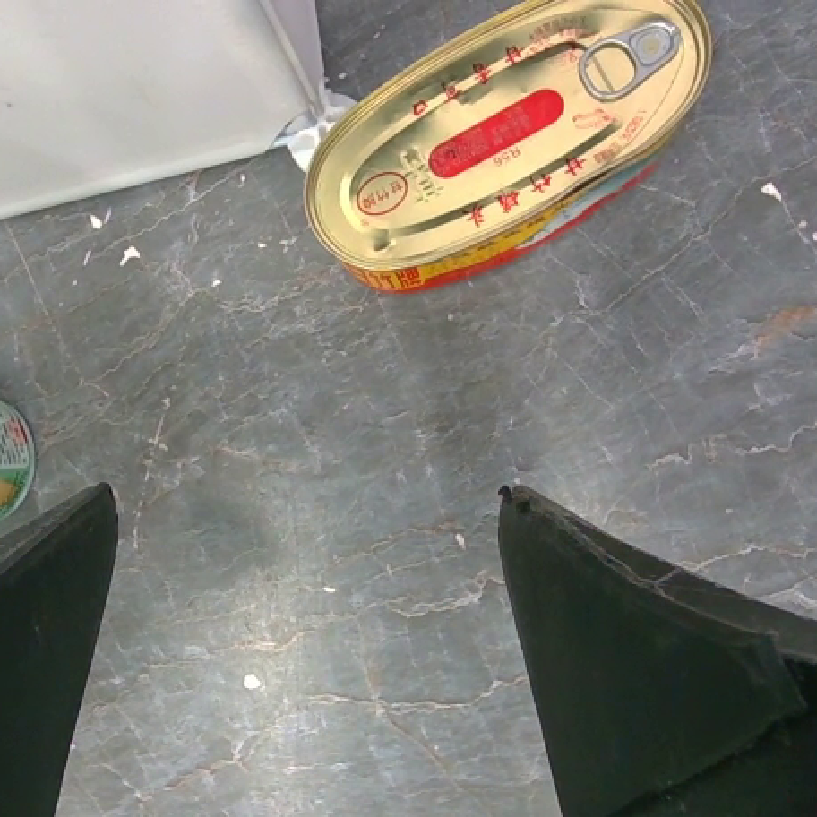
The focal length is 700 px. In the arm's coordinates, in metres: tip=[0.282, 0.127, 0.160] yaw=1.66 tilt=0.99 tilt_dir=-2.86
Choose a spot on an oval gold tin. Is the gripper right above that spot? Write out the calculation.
Oval gold tin: pixel (490, 144)
Spot straight below the gripper: (402, 497)
Gap right in the image ≈ 0.039 m
Gap up in the image ≈ 0.128 m
Image right, in the arm's axes = (cos(yaw), sin(yaw)) = (cos(1.66), sin(1.66)) = (-0.089, 0.996)
Image up, in the arm's axes = (-sin(yaw), cos(yaw)) = (-0.996, -0.089)
Move = gap right × image right + gap up × image up = 0.039 × (-0.089, 0.996) + 0.128 × (-0.996, -0.089) = (-0.131, 0.027) m
Target = tip + move = (0.282, 0.127) + (-0.131, 0.027) = (0.151, 0.154) m
Distance to move = √((-0.131)² + 0.027²) = 0.134 m
Lined up (within 0.02 m)? 0.134 ≥ 0.02, so no
